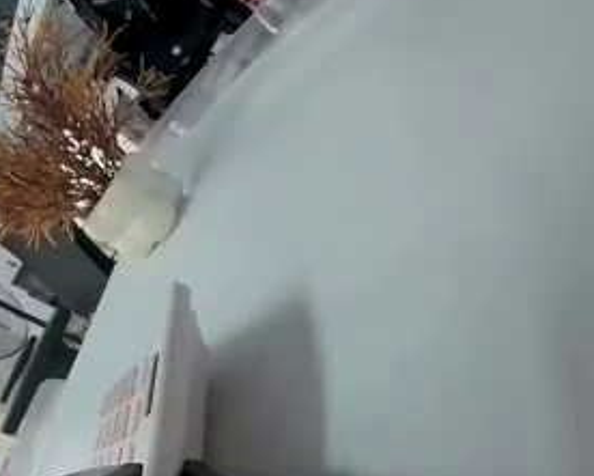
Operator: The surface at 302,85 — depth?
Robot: About 12.2 inches.
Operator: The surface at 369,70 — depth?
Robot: About 9.4 inches.
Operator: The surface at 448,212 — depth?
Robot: About 5.1 inches.
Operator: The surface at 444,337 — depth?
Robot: About 4.0 inches.
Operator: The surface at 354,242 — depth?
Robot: About 6.0 inches.
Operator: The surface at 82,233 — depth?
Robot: About 23.9 inches.
